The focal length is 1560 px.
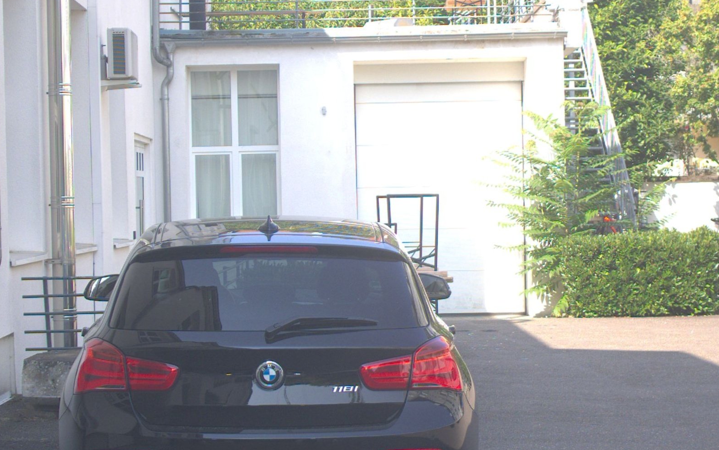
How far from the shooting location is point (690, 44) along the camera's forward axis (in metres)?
29.8

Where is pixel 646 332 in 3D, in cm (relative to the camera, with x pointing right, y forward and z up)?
(331, 1809, -123)

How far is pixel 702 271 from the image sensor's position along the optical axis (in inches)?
787

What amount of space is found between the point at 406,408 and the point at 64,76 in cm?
812

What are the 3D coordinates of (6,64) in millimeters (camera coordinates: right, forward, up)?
(-2501, 11013, 1131)

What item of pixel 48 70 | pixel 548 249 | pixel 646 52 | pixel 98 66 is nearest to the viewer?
pixel 48 70

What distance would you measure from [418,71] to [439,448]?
1683 cm

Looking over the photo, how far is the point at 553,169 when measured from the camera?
21970mm

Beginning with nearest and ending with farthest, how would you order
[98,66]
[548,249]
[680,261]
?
1. [98,66]
2. [680,261]
3. [548,249]

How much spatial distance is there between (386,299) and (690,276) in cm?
1460

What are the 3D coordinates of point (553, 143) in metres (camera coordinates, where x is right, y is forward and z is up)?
(2.72, 21.97, 1.13)

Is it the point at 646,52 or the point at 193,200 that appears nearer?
the point at 193,200

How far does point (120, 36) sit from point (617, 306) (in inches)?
289

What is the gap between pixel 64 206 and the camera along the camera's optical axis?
13.4 metres

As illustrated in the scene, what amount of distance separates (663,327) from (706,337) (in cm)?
135

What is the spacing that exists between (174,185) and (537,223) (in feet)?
17.0

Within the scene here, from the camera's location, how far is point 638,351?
15.7m

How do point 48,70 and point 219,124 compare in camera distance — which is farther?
point 219,124

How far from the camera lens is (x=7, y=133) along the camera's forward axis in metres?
11.0

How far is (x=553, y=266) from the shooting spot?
71.9ft

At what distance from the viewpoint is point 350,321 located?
6.01m

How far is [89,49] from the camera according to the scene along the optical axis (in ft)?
52.3

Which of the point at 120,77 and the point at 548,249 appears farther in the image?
the point at 548,249
